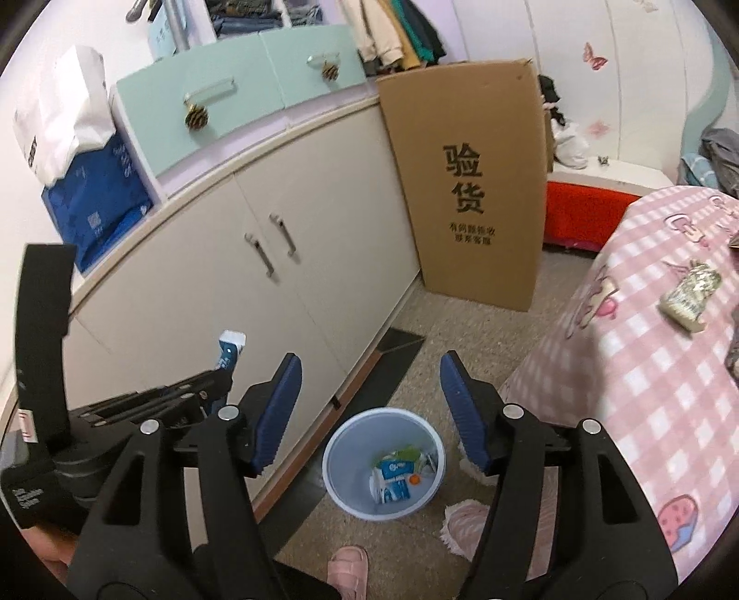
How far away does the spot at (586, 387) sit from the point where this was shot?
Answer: 10.5 cm.
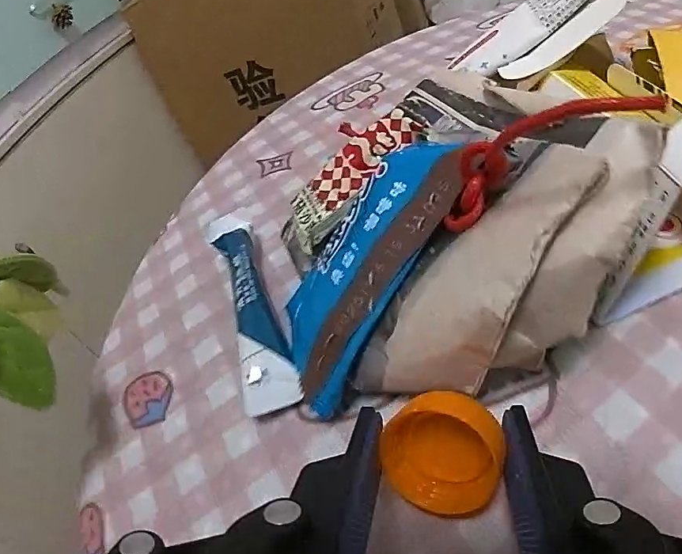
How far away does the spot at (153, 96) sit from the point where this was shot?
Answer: 95.3 cm.
